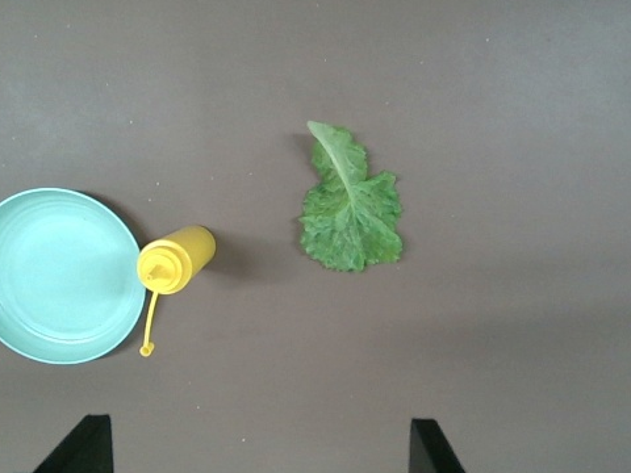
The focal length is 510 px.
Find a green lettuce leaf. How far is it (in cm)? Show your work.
Location: (352, 209)
Opposite edges: (347, 269), (358, 144)
Apparent size = sqrt((358 - 347)**2 + (269 - 144)**2) = 125 px
Physical size ~ 13.7 cm
Depth = focal length * physical size / apparent size = 510 * 13.7 / 125 = 55.9 cm
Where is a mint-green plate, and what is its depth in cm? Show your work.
Location: (54, 285)
Opposite edges: (55, 188), (55, 363)
Apparent size = 363 - 188 = 175 px
Physical size ~ 19.7 cm
Depth = focal length * physical size / apparent size = 510 * 19.7 / 175 = 57.4 cm
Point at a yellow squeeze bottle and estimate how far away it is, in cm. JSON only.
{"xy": [171, 259], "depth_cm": 42.2}
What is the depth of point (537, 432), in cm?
60.2
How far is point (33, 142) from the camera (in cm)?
55.7
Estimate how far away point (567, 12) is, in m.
0.53
